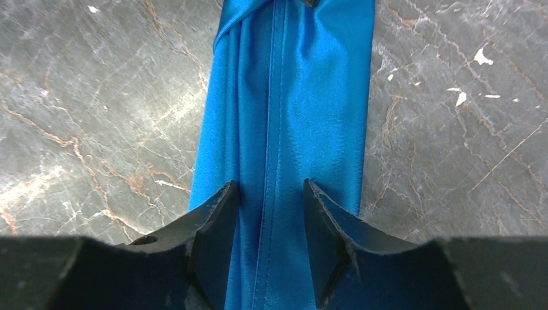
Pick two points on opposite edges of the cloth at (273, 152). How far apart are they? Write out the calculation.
Physical size ≈ 9.3 cm
Edge pixels: (198, 147), (363, 159)
Size in pixels = √((363 − 198)² + (159 − 147)²) = 165 px
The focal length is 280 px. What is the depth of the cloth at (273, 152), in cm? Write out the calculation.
Depth = focal length × physical size / size in pixels = 280 × 9.3 / 165 = 15.8 cm
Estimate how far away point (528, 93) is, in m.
0.16
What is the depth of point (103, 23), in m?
0.17
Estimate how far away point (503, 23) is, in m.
0.15
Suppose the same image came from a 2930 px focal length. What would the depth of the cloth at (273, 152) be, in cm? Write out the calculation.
Depth = focal length × physical size / size in pixels = 2930 × 9.3 / 165 = 165.1 cm
